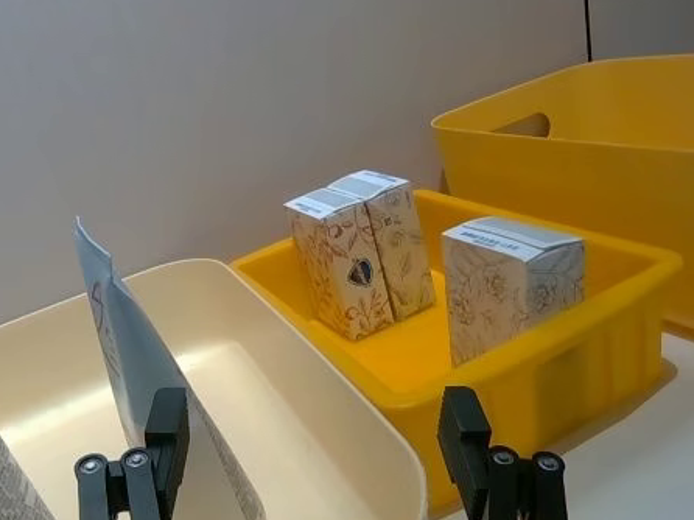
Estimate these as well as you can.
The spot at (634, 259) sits 13.2 in from the camera.
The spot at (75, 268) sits 17.2 in from the camera.
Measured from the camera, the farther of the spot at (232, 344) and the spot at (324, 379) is the spot at (232, 344).
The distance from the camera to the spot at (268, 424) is 14.9 in.
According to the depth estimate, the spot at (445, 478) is 11.2 in from the camera.
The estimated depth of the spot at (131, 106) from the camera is 16.8 in.
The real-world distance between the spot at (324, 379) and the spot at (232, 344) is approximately 7.5 in.
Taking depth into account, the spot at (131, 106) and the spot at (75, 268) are 4.9 in apart.
